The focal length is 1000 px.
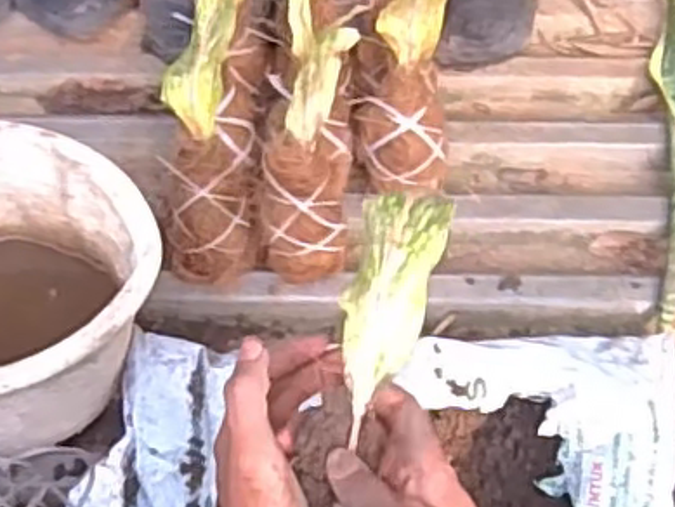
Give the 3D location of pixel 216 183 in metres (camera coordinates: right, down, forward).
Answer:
(-0.097, -0.056, 0.803)

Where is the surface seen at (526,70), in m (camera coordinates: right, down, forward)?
(0.182, -0.176, 0.959)

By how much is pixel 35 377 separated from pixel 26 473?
16.2cm

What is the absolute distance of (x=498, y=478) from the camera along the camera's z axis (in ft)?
2.373

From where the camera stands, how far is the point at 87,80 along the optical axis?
3.123ft

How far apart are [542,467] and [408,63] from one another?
33.6 cm

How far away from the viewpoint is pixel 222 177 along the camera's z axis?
80.6 cm

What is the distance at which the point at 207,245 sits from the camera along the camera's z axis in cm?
80.7

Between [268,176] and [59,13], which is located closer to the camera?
[268,176]

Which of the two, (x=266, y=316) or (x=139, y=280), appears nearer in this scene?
(x=139, y=280)

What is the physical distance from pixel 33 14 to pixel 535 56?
0.484 m

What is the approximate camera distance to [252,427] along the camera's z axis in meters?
0.450

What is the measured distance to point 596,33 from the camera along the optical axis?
0.977m

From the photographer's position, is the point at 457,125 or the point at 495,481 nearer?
the point at 495,481

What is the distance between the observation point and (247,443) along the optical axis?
448 millimetres

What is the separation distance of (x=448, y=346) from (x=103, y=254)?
27.5 cm

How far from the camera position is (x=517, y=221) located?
86.0 cm

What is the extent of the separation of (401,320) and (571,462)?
0.949ft

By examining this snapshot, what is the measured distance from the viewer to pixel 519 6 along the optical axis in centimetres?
89.7

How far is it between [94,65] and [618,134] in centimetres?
49.3

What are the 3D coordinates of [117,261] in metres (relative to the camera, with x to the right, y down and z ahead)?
(-0.168, 0.006, 0.765)

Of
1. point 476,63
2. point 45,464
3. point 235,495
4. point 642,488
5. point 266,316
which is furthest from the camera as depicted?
point 476,63

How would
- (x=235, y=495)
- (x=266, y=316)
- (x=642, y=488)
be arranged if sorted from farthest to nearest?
(x=266, y=316), (x=642, y=488), (x=235, y=495)
